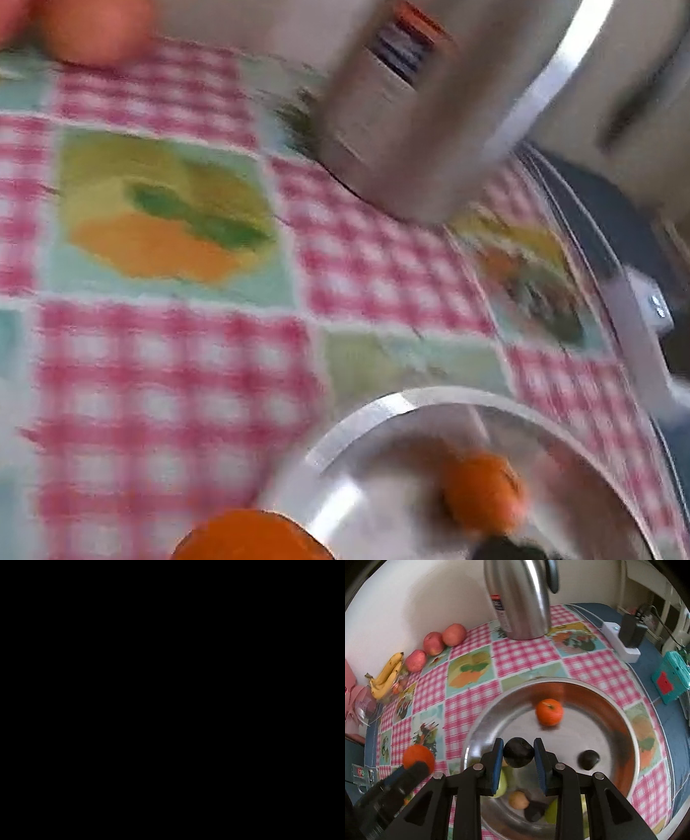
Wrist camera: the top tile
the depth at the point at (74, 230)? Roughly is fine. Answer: 10 inches
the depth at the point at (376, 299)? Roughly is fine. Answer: 13 inches
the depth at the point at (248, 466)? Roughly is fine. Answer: 9 inches
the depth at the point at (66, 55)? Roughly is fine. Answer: 13 inches
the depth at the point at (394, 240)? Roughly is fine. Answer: 14 inches
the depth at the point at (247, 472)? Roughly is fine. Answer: 9 inches
